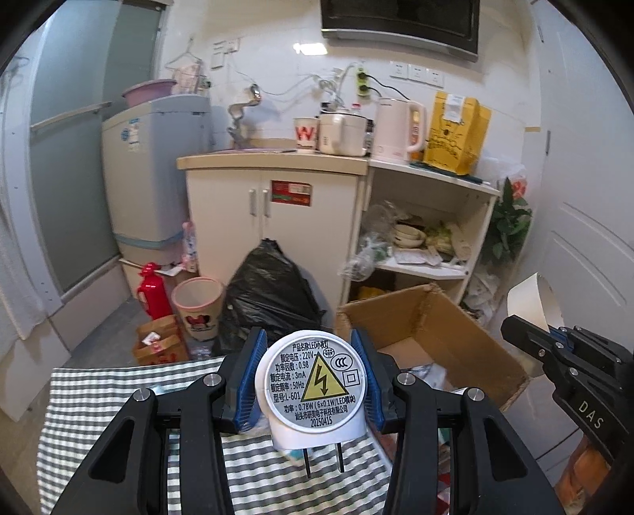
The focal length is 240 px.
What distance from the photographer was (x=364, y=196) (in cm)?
75.8

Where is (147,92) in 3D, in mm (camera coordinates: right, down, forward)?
(-780, -871, 748)

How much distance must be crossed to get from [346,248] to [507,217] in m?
0.70

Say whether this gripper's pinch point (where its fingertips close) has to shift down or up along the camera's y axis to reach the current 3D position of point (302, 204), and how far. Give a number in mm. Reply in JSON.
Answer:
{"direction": "up", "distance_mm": 263}

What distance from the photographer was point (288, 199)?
2.670 ft

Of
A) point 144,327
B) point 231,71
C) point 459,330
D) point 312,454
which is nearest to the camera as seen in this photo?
point 312,454

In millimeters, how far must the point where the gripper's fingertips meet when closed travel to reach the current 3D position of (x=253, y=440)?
254

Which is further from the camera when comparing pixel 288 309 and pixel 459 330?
pixel 288 309

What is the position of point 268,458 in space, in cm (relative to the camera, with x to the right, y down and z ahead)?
(-5.2, 24.6, 25.2)

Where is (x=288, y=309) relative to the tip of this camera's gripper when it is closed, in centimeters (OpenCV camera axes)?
(-6.8, 9.6, 72.5)

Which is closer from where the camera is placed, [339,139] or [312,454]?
[312,454]

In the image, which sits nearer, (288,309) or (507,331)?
(507,331)

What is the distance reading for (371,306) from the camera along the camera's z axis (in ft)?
1.32

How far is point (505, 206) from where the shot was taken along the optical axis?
715mm

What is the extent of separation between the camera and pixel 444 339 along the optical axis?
421 millimetres

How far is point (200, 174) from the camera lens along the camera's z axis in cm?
84.7

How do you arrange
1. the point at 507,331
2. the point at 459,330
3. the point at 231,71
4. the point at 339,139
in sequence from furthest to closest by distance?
the point at 231,71
the point at 339,139
the point at 459,330
the point at 507,331

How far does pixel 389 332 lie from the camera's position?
464 mm

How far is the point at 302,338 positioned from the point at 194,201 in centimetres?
100.5

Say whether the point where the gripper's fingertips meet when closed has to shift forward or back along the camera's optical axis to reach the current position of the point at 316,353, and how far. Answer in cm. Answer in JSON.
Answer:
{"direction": "back", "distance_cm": 5.0}

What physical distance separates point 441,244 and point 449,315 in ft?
1.98

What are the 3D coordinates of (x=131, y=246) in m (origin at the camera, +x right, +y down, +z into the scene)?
(-0.904, -0.133, 1.017)

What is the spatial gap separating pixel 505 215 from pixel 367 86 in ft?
2.65

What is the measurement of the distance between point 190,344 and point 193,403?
1112 mm

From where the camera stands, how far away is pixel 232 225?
0.92 meters

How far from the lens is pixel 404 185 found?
1.04 m

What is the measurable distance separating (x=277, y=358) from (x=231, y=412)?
25 millimetres
